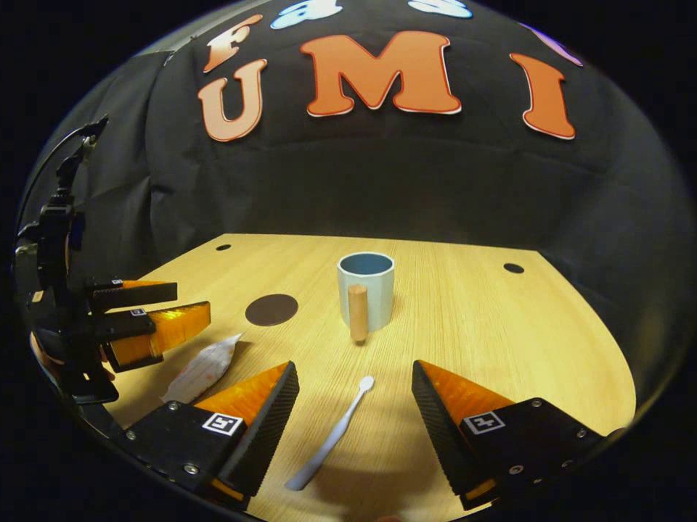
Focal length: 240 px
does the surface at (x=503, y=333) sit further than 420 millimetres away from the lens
Nope

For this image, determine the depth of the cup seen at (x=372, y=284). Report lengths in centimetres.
26.5 centimetres

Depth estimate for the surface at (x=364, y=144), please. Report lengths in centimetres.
52.6 centimetres

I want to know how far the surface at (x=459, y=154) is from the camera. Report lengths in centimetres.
46.1 centimetres

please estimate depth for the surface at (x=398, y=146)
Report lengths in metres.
0.504 metres

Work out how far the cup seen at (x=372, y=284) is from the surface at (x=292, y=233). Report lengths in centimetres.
56.6 centimetres

